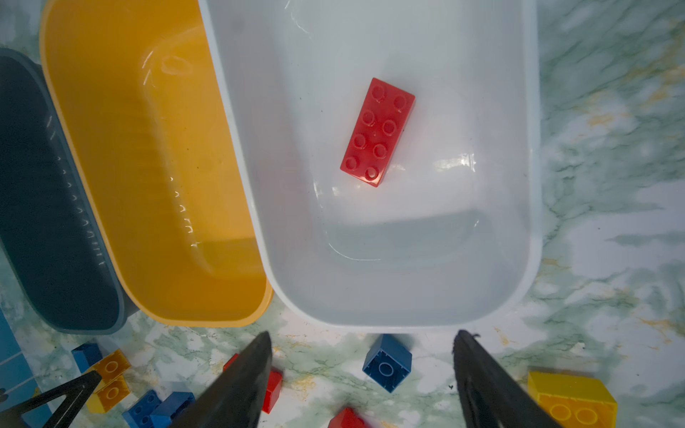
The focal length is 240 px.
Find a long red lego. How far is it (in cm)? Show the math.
Location: (378, 132)
Edges: (355, 124), (398, 141)
Apparent span = √((398 − 355)² + (141 − 124)²) = 46 px
True span ≈ 3.2 cm
Depth = focal length × true span / apparent span = 240 × 3.2 / 46 = 16.7 cm
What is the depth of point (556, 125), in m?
0.16
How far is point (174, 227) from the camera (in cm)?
25.2
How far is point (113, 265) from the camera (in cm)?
20.9
